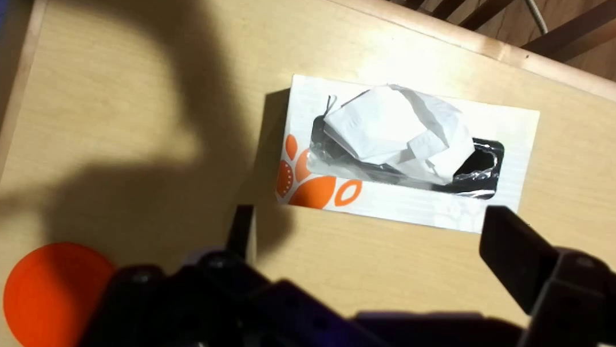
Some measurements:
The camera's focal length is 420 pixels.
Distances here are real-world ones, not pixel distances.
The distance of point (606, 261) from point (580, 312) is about 54 centimetres.
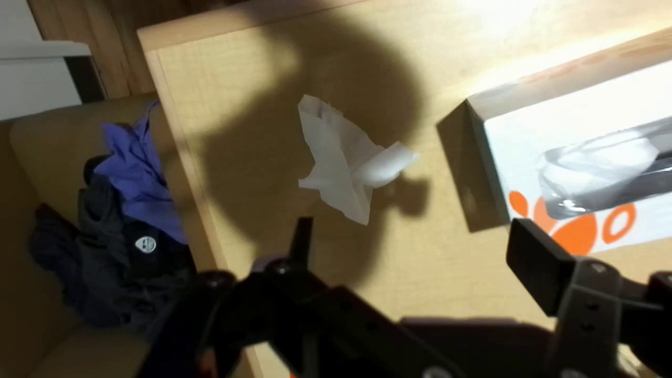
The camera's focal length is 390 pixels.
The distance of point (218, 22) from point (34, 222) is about 77 centimetres.
